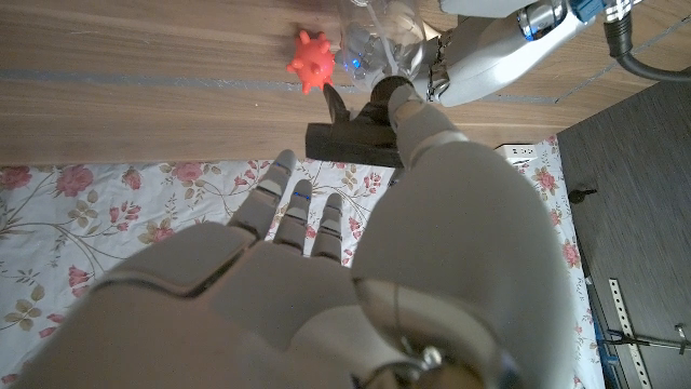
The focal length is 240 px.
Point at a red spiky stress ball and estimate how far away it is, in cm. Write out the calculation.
Pixel: (310, 65)
Endpoints: (291, 60), (334, 65)
Size in the image = √((334 - 291)² + (65 - 60)²) = 43 px
True size ≈ 5.3 cm
Distance = focal length × true size / size in the image = 240 × 5.3 / 43 = 29.6 cm
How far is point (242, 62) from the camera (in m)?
0.327
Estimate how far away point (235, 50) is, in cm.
30.9
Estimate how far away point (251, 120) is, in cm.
44.9
